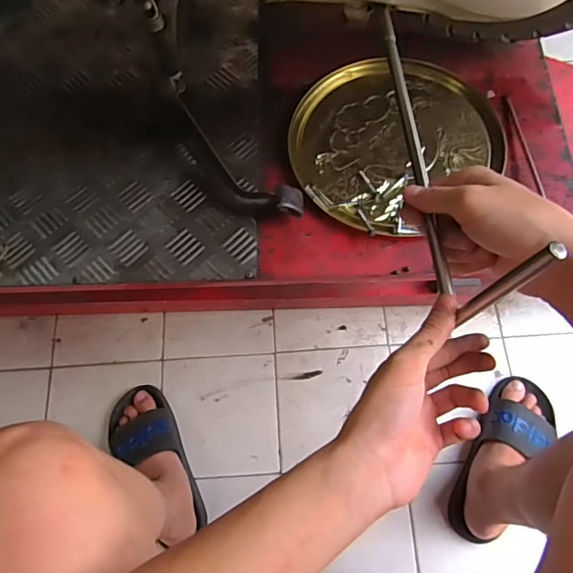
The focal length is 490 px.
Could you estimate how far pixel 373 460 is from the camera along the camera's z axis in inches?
11.42

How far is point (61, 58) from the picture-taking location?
2.266ft

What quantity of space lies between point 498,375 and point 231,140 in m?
0.59

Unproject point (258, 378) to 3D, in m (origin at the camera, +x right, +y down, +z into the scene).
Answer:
(-0.048, 0.158, 0.845)

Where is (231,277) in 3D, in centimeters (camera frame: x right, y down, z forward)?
(-6.3, -1.0, 56.4)

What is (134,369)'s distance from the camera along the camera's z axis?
862 mm

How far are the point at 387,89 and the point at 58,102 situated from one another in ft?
1.45

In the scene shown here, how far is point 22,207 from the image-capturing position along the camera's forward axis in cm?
60.7

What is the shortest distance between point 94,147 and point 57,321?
0.40m

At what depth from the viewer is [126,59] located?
2.276ft

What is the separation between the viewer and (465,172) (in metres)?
0.35

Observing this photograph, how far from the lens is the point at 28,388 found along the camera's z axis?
2.803 feet

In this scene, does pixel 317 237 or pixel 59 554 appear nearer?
pixel 59 554

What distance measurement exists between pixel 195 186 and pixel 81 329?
0.43 meters

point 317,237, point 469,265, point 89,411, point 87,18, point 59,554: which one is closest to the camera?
point 59,554

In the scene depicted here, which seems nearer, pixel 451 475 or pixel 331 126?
pixel 331 126

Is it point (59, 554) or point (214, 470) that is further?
point (214, 470)

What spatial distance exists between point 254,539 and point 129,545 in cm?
10.2

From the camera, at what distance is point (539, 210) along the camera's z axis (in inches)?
11.70

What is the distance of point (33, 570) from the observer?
28.9cm

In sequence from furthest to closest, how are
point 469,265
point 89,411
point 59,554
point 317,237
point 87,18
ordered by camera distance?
point 89,411 → point 87,18 → point 317,237 → point 469,265 → point 59,554

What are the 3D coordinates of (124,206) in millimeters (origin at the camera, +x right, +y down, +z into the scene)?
(-200, -99, 603)

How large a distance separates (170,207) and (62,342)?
0.43m
